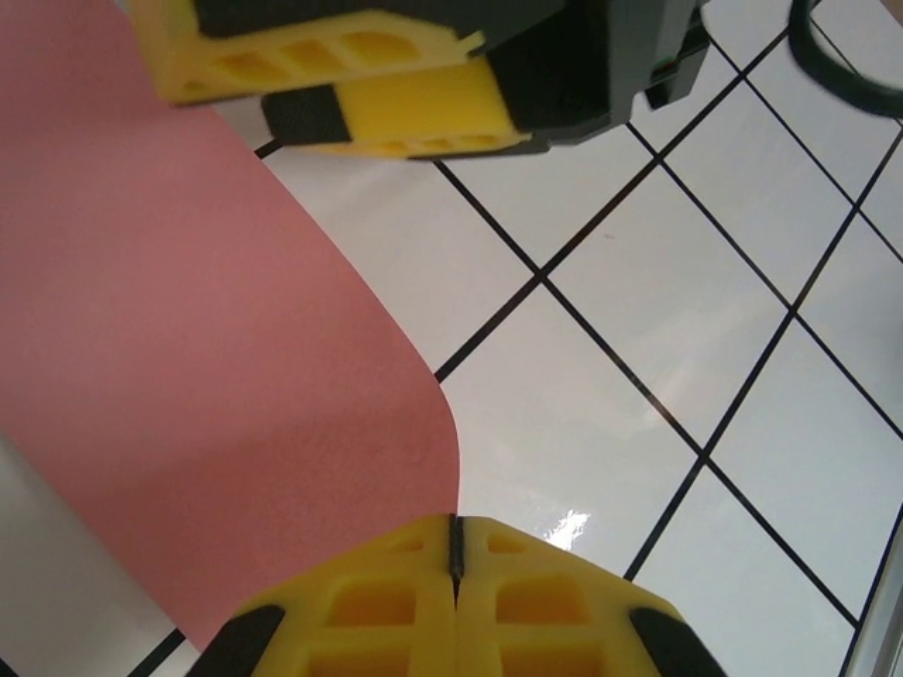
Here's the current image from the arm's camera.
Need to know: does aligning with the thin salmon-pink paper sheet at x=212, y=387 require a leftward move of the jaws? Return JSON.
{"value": true}
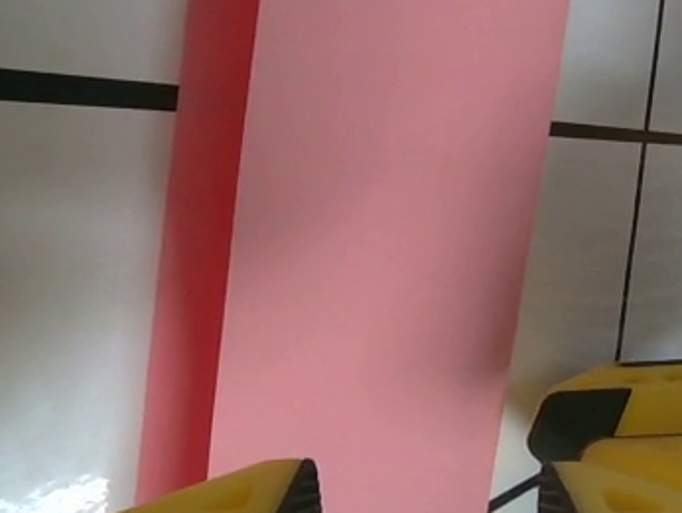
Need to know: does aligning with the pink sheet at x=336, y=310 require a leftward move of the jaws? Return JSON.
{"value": true}
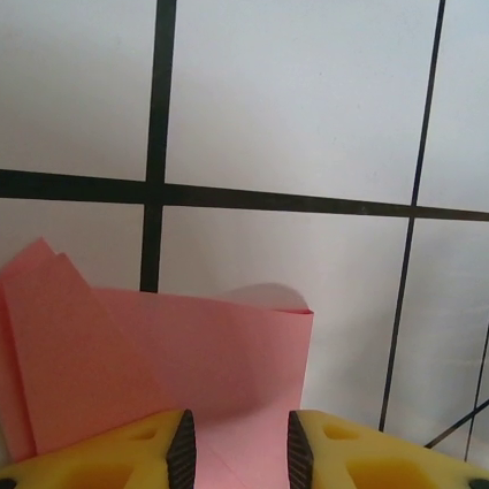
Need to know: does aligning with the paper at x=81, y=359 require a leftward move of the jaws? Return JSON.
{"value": true}
